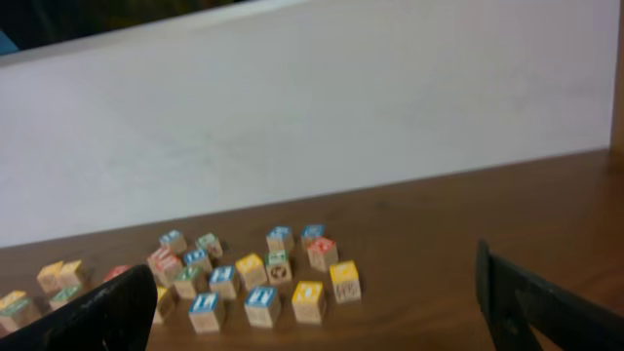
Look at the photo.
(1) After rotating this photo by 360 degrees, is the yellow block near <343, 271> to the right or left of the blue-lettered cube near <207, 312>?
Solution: right
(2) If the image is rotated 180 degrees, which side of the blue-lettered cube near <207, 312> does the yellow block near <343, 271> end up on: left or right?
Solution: left
